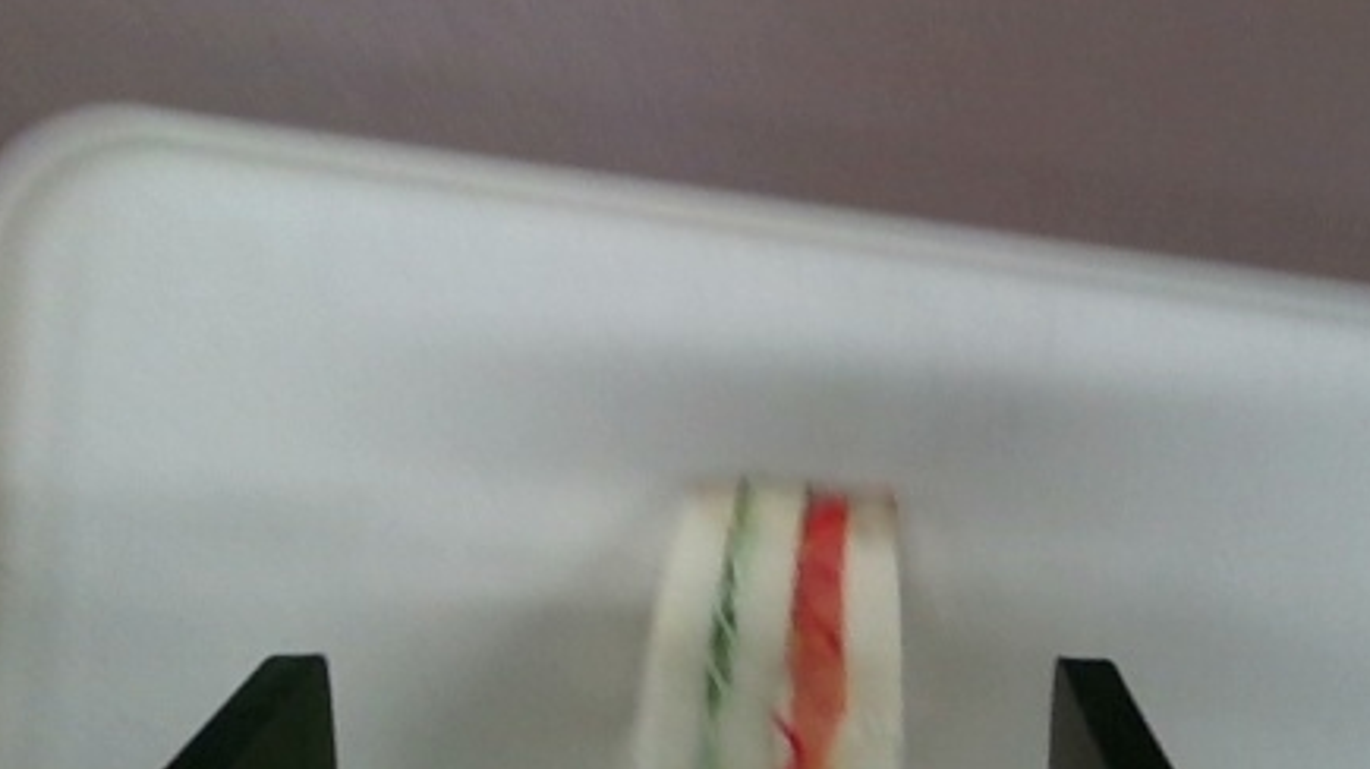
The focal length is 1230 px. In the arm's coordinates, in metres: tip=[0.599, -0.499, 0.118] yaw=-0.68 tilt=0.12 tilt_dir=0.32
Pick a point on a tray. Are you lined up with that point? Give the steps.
Tray: at (250, 364)
Going straight down, the gripper lands at: (704, 484)
Offset right in the picture ≈ -0.099 m
Offset up in the picture ≈ 0.029 m
Picture right, in the arm's axes = (cos(yaw), sin(yaw)) = (cos(-0.68), sin(-0.68)) = (0.778, -0.629)
Picture up, in the arm's axes = (-sin(yaw), cos(yaw)) = (0.629, 0.778)
Move = offset right · picture right + offset up · picture up = -0.099 · (0.778, -0.629) + 0.029 · (0.629, 0.778) = (-0.059, 0.085) m
Goal = tip + move = (0.599, -0.499) + (-0.059, 0.085) = (0.540, -0.414) m
Distance to move = √((-0.059)² + 0.085²) = 0.103 m
Lined up (within 0.02 m)? 0.103 ≥ 0.02, so no
